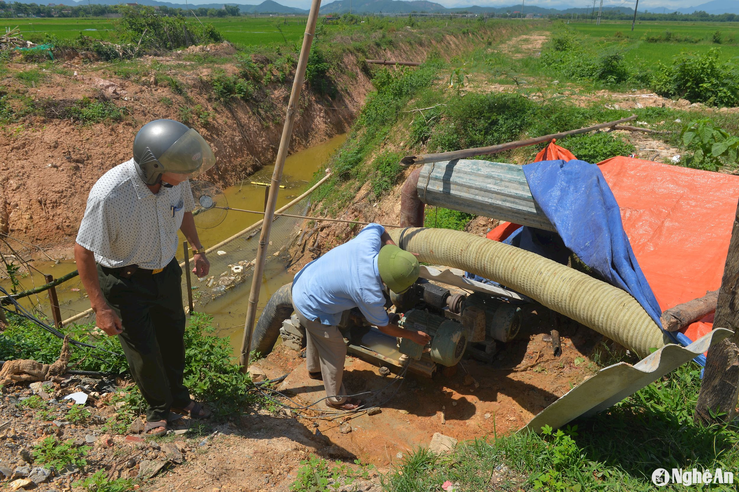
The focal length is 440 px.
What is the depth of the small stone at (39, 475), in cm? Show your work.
Endpoints: (28, 475), (49, 475)
Real size ≈ 10.6 cm
Size in the image = 49 - 28 = 21 px
Distance from the camera = focal length · real size / size in the image = 440 · 10.6 / 21 = 222.1 cm
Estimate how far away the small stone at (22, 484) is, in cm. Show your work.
Endpoints: (10, 487), (30, 479)
Real size ≈ 10.5 cm
Size in the image = √((30 - 10)² + (487 - 479)²) = 22 px
Distance from the camera = focal length · real size / size in the image = 440 · 10.5 / 22 = 210.0 cm
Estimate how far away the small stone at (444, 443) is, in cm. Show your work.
Endpoints: (432, 436), (456, 444)
Real size ≈ 17.6 cm
Size in the image = √((456 - 432)² + (444 - 436)²) = 25 px
Distance from the camera = focal length · real size / size in the image = 440 · 17.6 / 25 = 309.8 cm
